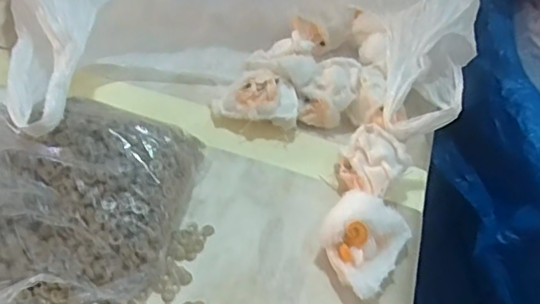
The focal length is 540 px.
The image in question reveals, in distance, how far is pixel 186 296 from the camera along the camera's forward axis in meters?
0.35

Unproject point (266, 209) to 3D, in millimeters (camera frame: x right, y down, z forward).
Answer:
(-3, 43, 402)

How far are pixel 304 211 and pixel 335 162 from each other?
0.05 m

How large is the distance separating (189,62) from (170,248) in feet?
0.66

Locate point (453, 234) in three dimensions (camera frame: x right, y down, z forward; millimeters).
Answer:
(327, 147, 964)

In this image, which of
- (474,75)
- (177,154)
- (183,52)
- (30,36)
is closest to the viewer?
(177,154)

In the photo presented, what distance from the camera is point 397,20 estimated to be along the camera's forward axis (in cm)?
48.6

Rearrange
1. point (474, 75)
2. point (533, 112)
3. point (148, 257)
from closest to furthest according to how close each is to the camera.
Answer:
point (148, 257)
point (533, 112)
point (474, 75)

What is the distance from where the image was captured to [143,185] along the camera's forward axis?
1.208 ft

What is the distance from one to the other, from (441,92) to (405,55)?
0.145 ft

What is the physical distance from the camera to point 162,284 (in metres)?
0.36

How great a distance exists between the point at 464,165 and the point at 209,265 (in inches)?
25.21

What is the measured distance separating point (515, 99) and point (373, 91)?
1.383 ft

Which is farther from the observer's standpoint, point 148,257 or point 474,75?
point 474,75

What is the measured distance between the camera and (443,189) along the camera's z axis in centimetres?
95.3

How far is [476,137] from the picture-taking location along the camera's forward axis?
86.4cm

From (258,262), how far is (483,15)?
2.306ft

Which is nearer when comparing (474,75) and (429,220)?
(474,75)

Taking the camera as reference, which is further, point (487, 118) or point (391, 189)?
point (487, 118)

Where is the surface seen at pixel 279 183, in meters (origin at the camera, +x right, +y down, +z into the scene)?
(0.007, 0.025, 0.421)

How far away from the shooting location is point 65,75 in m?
0.38

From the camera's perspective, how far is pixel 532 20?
2.790ft

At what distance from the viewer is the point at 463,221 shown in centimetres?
93.6
